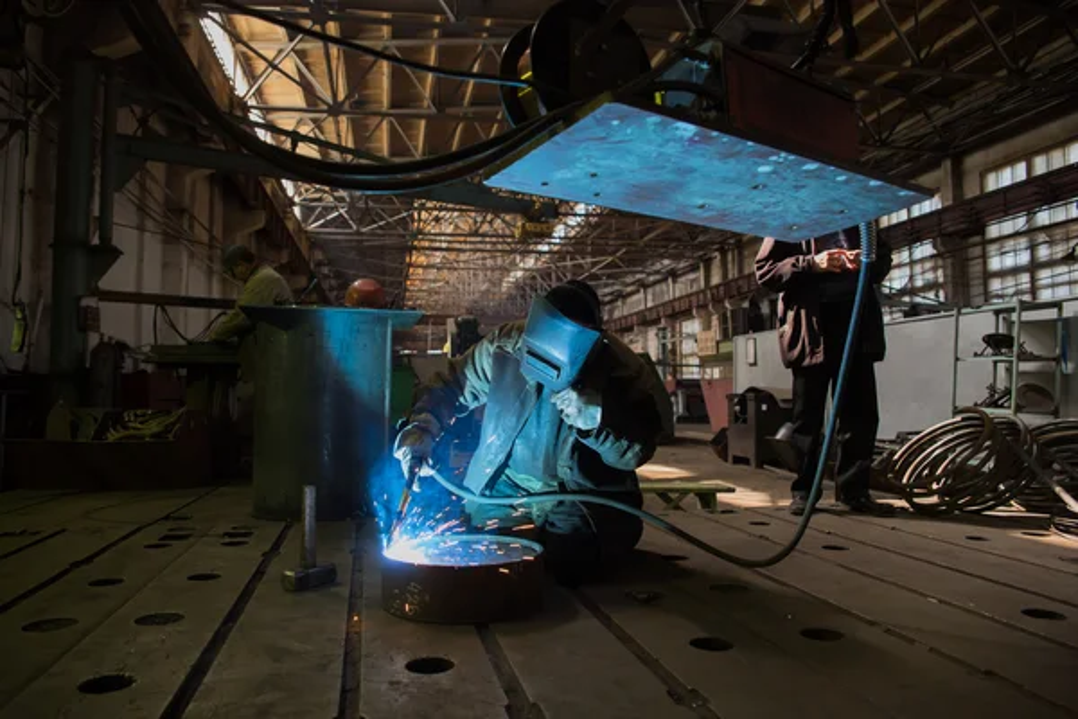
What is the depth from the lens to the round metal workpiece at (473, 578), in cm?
154.3
